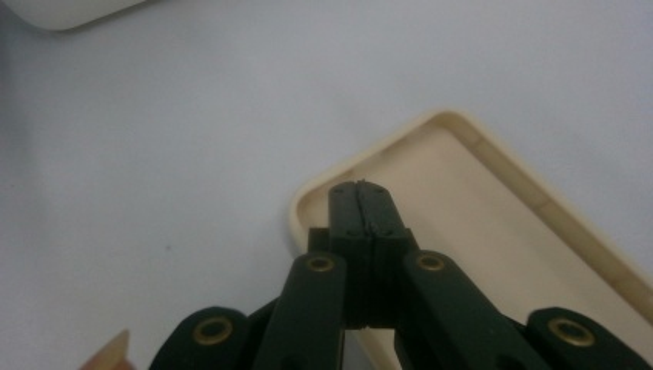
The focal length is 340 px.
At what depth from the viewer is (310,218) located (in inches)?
4.93

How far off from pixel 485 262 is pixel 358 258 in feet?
0.21

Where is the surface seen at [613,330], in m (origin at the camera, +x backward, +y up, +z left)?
(-0.105, -0.046, -0.091)

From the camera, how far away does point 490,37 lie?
161 millimetres

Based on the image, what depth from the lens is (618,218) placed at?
0.12 metres

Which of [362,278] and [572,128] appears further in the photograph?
[572,128]

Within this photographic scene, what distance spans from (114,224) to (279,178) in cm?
6.4

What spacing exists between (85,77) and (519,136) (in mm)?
196

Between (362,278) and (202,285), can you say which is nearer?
(362,278)

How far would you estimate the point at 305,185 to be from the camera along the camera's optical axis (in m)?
0.13

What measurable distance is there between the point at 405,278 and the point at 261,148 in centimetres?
9.0

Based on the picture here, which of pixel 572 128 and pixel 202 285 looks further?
pixel 572 128

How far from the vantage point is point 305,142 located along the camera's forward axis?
0.14 m

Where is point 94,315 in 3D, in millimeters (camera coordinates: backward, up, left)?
(-111, -44, 78)

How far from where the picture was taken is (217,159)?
13.6cm

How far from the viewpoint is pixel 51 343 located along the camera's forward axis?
10.8 centimetres

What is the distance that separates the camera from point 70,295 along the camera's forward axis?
0.375ft

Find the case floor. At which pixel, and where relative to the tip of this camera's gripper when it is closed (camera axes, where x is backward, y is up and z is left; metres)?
(479,202), offset (-0.012, 0.000, -0.049)
